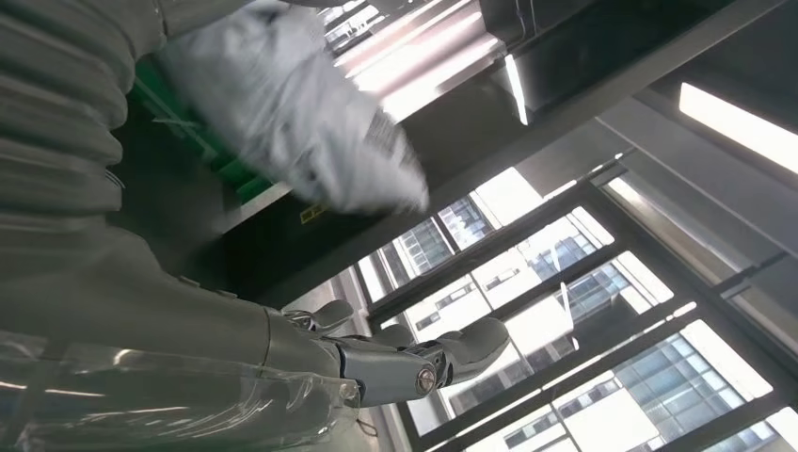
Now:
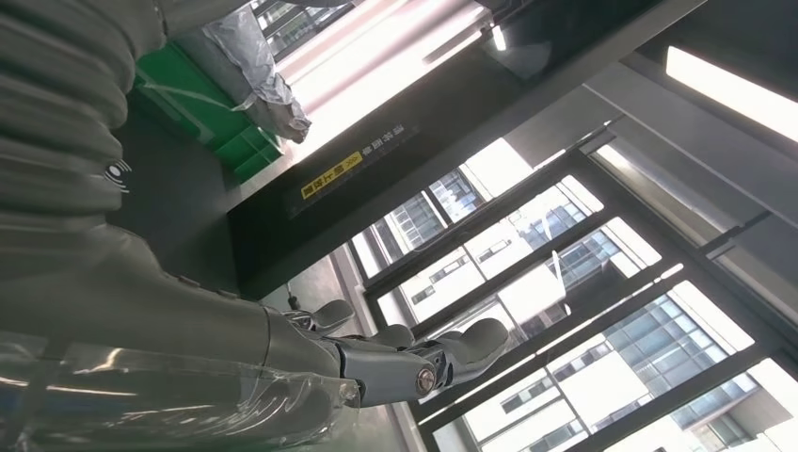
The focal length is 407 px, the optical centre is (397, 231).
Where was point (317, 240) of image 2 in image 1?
[321, 263]
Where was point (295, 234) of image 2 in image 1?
[294, 258]
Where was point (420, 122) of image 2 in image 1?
[427, 149]
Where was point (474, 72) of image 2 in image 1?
[484, 100]
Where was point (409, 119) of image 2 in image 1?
[417, 144]
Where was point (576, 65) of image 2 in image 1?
[588, 97]
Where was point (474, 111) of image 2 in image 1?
[483, 140]
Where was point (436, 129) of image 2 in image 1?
[443, 157]
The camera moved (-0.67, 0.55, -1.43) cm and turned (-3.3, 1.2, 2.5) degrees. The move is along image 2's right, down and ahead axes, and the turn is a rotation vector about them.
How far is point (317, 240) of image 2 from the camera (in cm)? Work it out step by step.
Match in image 1: (321, 263)
Lens distortion: small
Corrected for the turn = (321, 263) rotated by (3.3, -1.2, -2.5) degrees = (313, 243)
Disparity in x = 313 - 317 = -4 px, too small to triangulate
Depth by eye ≈ 44.8 cm
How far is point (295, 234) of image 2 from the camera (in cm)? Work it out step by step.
Match in image 1: (294, 258)
Lens distortion: small
Corrected for the turn = (294, 258) rotated by (3.3, -1.2, -2.5) degrees = (286, 239)
Disparity in x = 286 - 295 = -9 px, too small to triangulate
Depth by eye ≈ 45.9 cm
